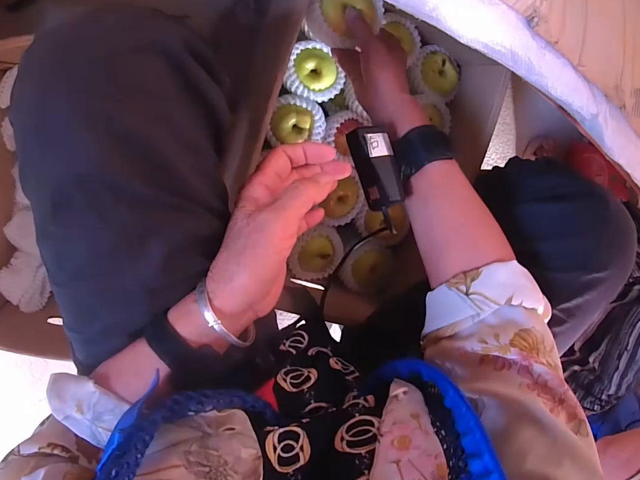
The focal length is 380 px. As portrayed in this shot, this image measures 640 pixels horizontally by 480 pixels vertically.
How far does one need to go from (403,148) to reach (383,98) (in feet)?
0.19

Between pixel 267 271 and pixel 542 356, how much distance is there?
0.662 feet

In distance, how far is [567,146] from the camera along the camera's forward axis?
2.309 ft

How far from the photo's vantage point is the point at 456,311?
0.863ft

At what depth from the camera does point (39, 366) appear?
2.219 ft

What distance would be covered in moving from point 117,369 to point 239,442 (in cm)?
9.8

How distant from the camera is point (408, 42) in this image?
42.9cm

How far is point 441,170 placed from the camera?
0.997ft

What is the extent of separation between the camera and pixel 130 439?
0.15 metres

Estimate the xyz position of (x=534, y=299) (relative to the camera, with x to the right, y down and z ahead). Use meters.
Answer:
(0.161, 0.041, 0.245)

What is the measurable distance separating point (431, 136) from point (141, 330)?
0.27 metres

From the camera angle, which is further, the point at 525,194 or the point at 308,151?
the point at 525,194

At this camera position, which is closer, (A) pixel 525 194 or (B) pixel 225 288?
(B) pixel 225 288

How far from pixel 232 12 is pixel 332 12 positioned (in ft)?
0.77

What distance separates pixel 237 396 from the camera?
201 millimetres

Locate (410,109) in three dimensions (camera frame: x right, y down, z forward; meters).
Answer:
(0.085, -0.118, 0.324)

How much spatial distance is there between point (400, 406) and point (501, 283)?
0.361 feet

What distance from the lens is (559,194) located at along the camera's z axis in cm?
29.5

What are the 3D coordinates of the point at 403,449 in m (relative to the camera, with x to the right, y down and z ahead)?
(0.052, 0.116, 0.187)

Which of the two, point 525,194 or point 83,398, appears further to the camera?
point 525,194

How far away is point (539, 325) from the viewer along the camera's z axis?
0.765 ft
